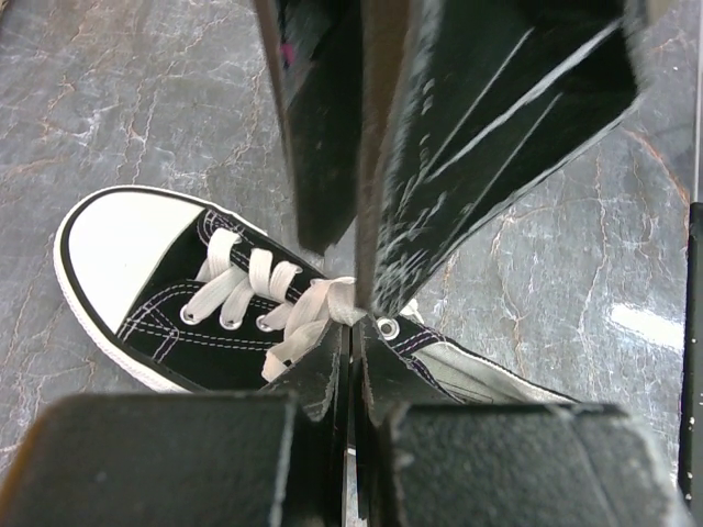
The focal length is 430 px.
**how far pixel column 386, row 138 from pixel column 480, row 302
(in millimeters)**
approx. 204 mm

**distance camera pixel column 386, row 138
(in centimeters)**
approx. 7.9 cm

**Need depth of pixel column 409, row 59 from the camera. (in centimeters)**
approx. 6.8 cm

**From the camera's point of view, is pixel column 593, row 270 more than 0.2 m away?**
yes

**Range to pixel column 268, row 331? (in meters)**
approx. 0.194 m

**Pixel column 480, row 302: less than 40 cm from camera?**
yes

